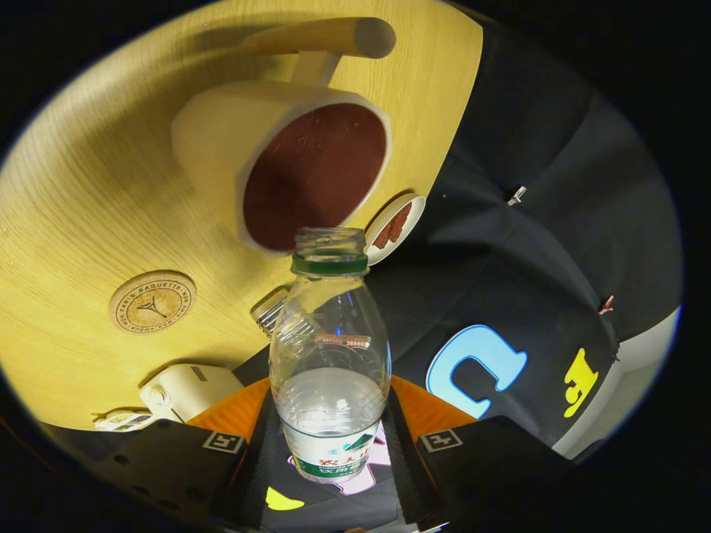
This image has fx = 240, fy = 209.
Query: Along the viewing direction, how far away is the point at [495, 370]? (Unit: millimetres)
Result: approx. 560 millimetres
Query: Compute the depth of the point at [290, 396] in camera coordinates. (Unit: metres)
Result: approx. 0.093 metres
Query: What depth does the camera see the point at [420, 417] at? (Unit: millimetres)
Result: approx. 85 millimetres
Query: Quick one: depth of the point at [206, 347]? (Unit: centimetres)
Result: approx. 30.7 centimetres
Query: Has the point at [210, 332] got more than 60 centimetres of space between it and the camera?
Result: no
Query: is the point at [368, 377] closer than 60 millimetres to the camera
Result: no
